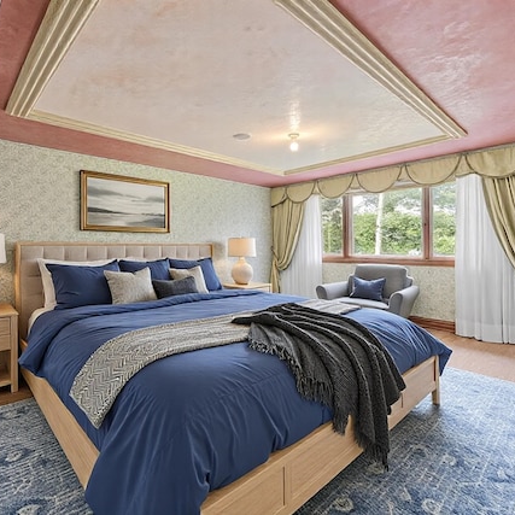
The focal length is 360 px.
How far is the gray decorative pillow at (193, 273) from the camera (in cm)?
368.8
